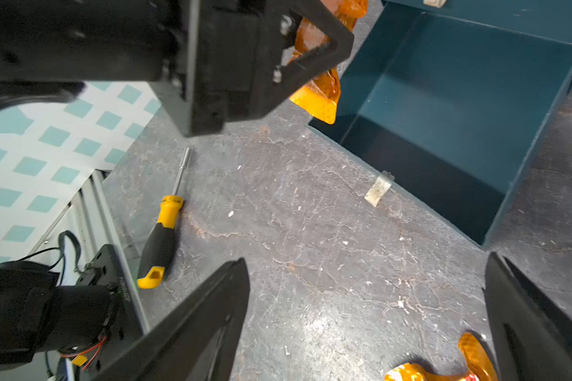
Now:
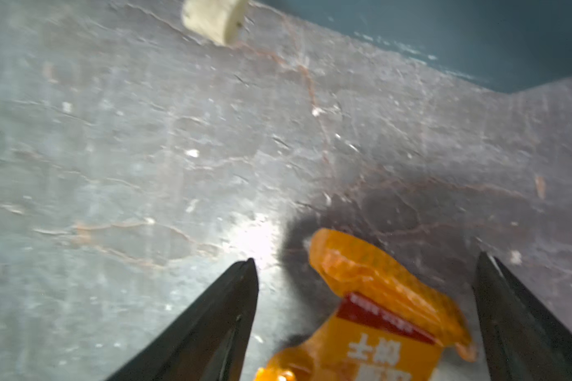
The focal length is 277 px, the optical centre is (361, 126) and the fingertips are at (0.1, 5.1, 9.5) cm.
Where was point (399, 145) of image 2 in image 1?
[435, 264]
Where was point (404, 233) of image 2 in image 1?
[431, 308]
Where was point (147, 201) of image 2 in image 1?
[322, 259]
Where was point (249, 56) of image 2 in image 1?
[377, 206]
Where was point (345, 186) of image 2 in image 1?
[408, 277]
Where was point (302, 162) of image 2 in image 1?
[391, 260]
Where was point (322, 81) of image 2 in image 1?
[406, 225]
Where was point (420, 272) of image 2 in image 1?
[437, 331]
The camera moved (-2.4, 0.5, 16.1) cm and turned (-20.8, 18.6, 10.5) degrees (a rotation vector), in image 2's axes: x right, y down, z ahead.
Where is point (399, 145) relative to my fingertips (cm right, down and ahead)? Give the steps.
Match in image 1: (435, 264)
Lens distortion: small
Corrected for the turn = (435, 264) rotated by (20.8, -18.6, -10.5) degrees = (352, 145)
Parallax in x = 352 − 399 = -47 px
Pixels from centre = 352 − 361 = -9 px
Depth = (focal length × move right − pixels from centre × move ahead) / parallax = (277 × (-2.4) − (-9) × 16.1) / (-47) = (-664.8 − (-144.9)) / (-47) = -519.9 / (-47) = 11.1 cm
Right of the camera = (x − centre x) × depth / focal length = (399 − 361) × 11.1 / 277 = 1.5 cm
Down from the camera = (y − centre y) × depth / focal length = (145 − 126) × 11.1 / 277 = 0.8 cm
Offset = (right, down, depth) − fingertips = (1.5, 0.8, 11.1) − (0.1, 5.1, 9.5) = (1.4, -4.3, 1.6) cm
If I closed now, would that point be between the fingertips? no
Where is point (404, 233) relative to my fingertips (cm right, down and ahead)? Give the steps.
Match in image 1: (431, 308)
Lens distortion: small, but non-square pixels can throw off triangulation
Depth by eye ≈ 10.4 cm
Right of the camera ≈ 1.6 cm
Down from the camera ≈ 3.7 cm
Offset = (right, down, depth) − fingertips = (1.6, 3.7, 10.4) − (0.1, 5.1, 9.5) = (1.5, -1.4, 0.9) cm
If I closed now, would that point be between the fingertips? maybe
